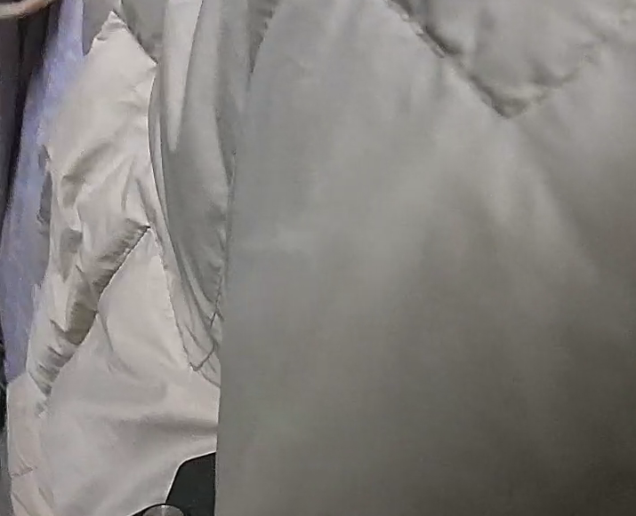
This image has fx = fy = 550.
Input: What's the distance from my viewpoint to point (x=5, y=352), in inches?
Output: 30.9
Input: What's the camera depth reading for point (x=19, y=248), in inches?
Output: 25.9
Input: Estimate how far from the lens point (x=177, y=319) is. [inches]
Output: 6.8
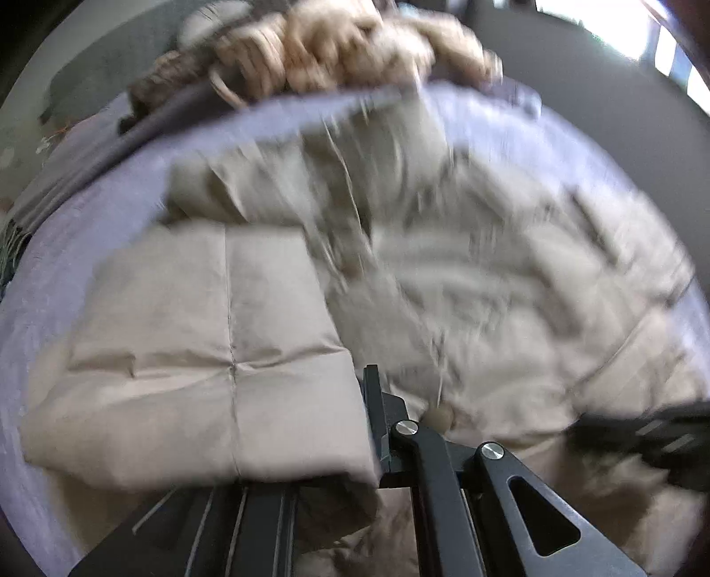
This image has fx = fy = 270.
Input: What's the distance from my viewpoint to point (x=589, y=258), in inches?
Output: 6.6
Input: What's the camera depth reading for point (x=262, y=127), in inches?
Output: 12.3
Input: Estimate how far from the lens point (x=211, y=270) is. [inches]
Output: 5.2
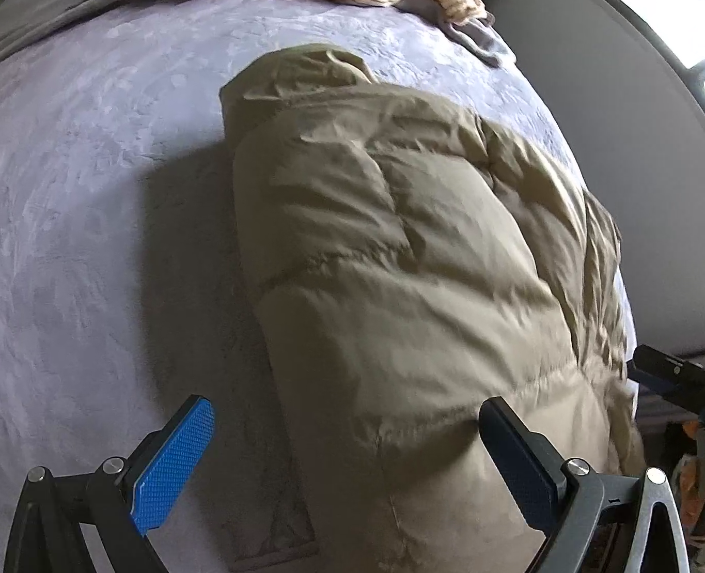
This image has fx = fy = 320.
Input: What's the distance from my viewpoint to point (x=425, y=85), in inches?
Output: 14.2
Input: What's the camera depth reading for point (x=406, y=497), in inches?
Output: 3.9
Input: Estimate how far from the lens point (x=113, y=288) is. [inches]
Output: 6.8
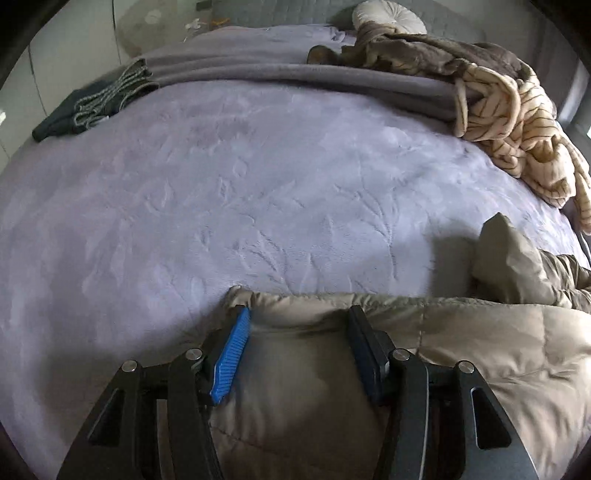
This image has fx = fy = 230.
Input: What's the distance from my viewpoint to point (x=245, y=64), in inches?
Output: 11.8
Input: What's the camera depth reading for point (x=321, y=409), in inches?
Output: 3.5
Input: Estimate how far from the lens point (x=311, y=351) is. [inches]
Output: 4.3
